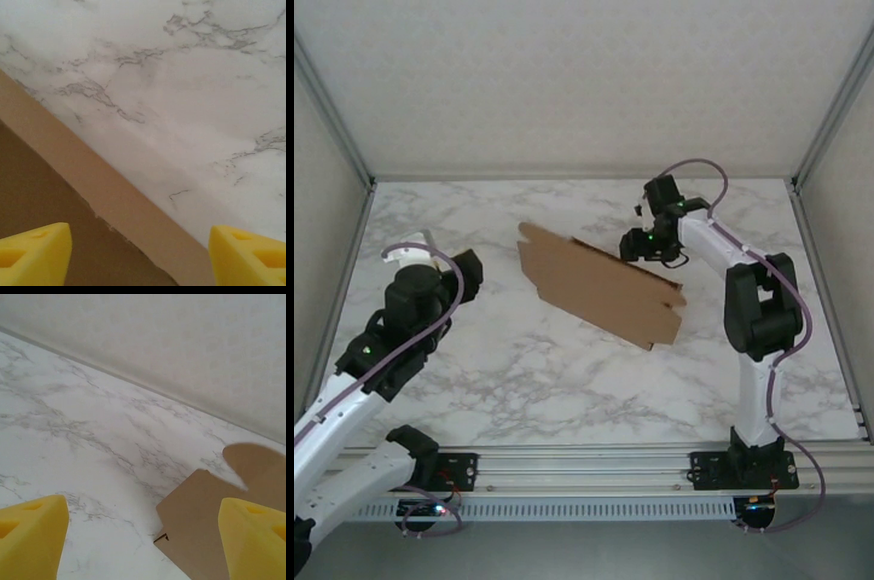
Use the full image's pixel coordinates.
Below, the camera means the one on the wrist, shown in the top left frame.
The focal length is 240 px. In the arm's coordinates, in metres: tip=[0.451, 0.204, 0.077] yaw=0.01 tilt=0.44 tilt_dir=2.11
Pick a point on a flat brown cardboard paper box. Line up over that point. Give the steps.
Flat brown cardboard paper box: pixel (2, 196)
Where the gripper would land: (162, 195)
Gap right in the picture ≈ -0.121 m
Gap up in the picture ≈ -0.008 m
Picture right, in the arm's axes = (cos(yaw), sin(yaw)) = (cos(0.01), sin(0.01)) = (1.000, 0.010)
Picture up, in the arm's axes = (-sin(yaw), cos(yaw)) = (-0.010, 1.000)
Move = gap right × picture right + gap up × picture up = -0.121 × (1.000, 0.010) + (-0.008) × (-0.010, 1.000) = (-0.121, -0.009) m
Goal = tip + move = (0.451, 0.204) + (-0.121, -0.009) = (0.330, 0.195) m
Distance to move = √((-0.121)² + (-0.009)²) = 0.121 m
Already lined up (within 0.02 m)? 0.121 ≥ 0.02, so no
